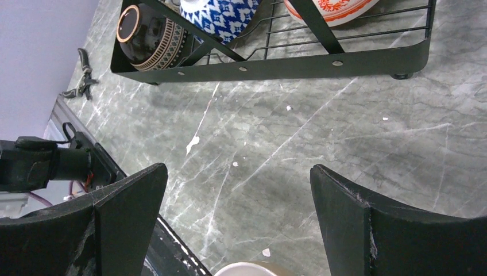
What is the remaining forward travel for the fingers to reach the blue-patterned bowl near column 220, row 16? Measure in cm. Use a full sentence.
Only counting the approach direction, the blue-patterned bowl near column 220, row 16 is forward of the fingertip plane by 20.4cm.

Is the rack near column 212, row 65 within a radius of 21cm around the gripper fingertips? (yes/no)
yes

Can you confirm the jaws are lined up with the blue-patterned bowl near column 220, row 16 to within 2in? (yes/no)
yes

